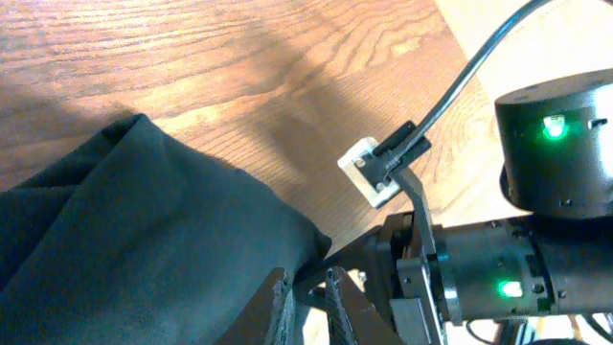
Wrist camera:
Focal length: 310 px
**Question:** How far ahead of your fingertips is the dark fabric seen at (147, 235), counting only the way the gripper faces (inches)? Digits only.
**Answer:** 2.9

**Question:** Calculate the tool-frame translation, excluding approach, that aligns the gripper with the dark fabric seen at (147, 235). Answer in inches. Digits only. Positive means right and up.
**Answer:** [-3.6, -1.5]

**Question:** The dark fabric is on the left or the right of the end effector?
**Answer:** left

